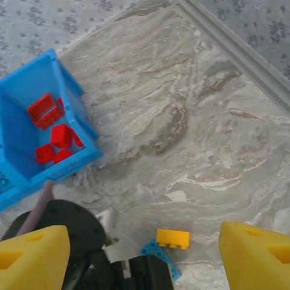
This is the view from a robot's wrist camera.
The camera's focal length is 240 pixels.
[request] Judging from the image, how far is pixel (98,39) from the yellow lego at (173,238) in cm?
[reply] 53.2 cm
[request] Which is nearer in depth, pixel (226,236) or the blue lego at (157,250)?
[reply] pixel (226,236)
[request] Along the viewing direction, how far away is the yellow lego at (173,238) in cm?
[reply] 34.3 cm
